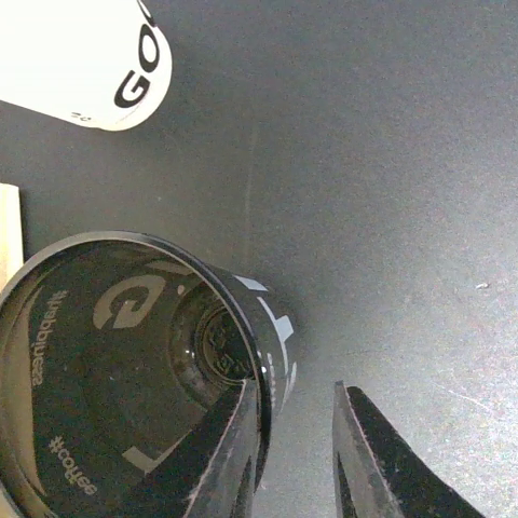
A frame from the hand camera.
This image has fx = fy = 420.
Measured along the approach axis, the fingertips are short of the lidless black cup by 6.0 cm.
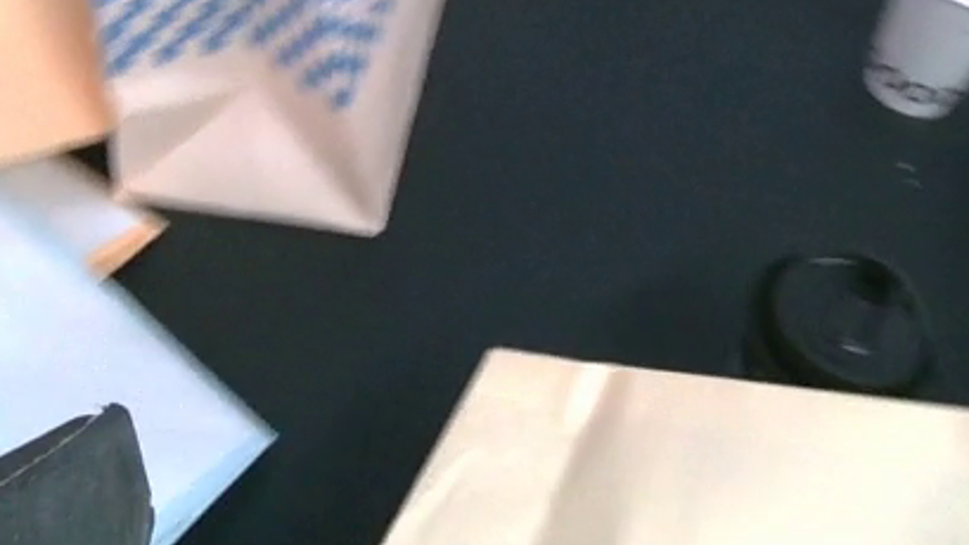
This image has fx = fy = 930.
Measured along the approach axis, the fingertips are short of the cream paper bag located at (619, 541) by 14.4 cm.
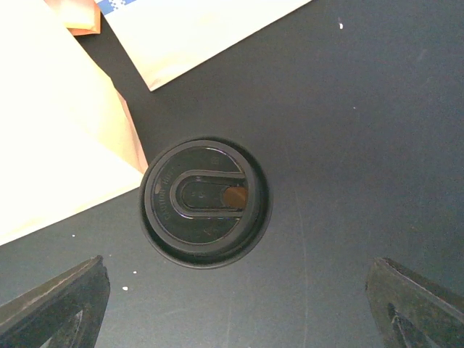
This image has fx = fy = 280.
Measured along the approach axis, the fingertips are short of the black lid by 8.1 cm.
